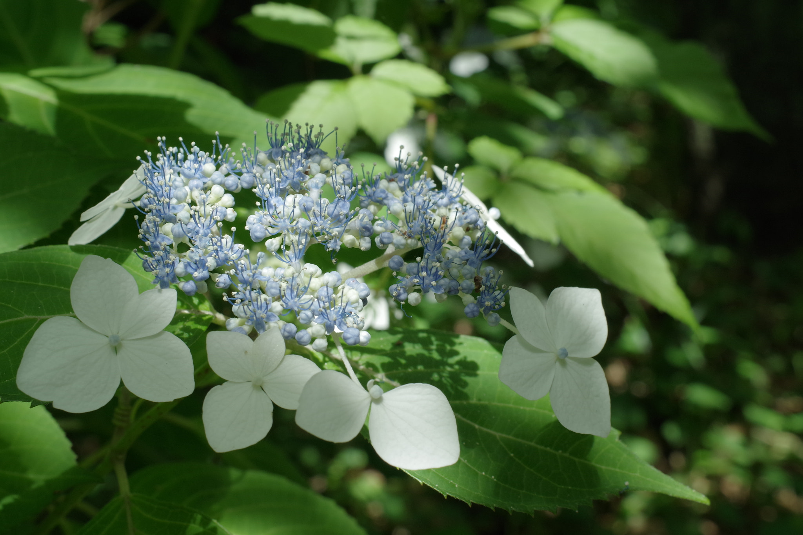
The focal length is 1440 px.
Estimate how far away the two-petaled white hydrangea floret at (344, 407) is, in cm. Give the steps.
Endpoints: (296, 409), (458, 433)
Real size ≈ 3.1 cm
Size in the image = √((458 − 296)² + (433 − 409)²) = 164 px
Distance from the camera = focal length × real size / size in the image = 1440 × 3.1 / 164 = 27.2 cm
